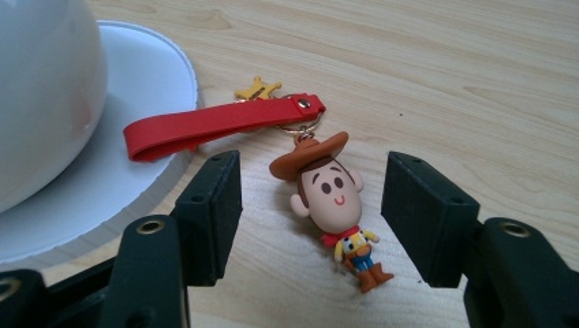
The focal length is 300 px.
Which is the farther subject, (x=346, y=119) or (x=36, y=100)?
(x=346, y=119)

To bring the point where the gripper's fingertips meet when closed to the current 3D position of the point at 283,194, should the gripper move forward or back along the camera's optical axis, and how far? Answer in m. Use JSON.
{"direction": "forward", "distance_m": 0.042}

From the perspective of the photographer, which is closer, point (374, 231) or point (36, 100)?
point (36, 100)

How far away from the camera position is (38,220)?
13.2 cm

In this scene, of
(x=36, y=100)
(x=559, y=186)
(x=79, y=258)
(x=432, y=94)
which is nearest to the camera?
(x=36, y=100)

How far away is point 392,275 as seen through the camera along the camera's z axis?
0.417 ft

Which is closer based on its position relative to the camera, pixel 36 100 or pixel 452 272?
pixel 452 272

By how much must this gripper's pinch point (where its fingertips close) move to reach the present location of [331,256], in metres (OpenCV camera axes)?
(0.011, 0.034, 0.026)

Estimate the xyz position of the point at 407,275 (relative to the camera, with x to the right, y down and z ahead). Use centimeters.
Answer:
(5.4, 5.0, 13.4)

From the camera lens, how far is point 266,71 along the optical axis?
7.93 inches

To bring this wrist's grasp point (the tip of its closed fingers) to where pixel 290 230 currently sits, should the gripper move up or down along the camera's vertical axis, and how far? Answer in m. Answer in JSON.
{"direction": "down", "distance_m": 0.024}

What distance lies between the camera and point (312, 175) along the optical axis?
0.133 m

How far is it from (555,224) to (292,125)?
144 mm

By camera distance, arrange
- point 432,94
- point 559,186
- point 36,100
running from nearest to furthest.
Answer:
point 36,100 → point 559,186 → point 432,94

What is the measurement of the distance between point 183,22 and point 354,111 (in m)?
0.152

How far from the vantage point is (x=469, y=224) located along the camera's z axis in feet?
0.234

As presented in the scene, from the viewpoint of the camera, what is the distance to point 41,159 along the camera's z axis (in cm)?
10.7

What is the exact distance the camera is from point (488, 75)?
20.1cm

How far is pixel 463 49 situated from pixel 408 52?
0.041 meters

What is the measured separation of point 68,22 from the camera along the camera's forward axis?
4.11 inches

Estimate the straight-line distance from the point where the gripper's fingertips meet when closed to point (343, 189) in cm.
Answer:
2.3

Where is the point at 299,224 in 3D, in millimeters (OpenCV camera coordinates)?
(6, 29, 146)

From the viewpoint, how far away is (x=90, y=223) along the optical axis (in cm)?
13.1

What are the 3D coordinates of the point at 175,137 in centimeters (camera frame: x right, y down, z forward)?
(-5.3, -1.3, 14.0)

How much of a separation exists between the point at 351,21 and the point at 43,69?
0.204m

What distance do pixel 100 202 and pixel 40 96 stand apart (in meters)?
0.057

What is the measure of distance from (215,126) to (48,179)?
2.85 inches
